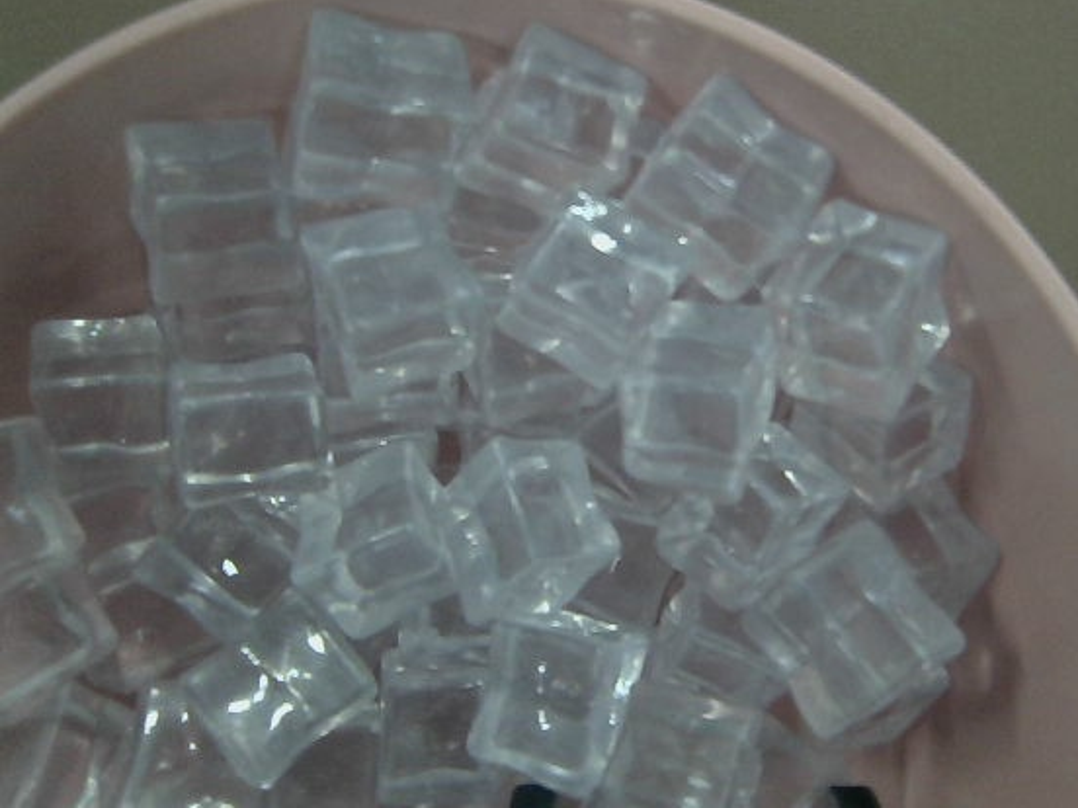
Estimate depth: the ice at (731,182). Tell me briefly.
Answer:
It's about 147 millimetres away.
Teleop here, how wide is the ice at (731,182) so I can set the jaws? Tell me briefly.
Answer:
My estimate is 27 millimetres.
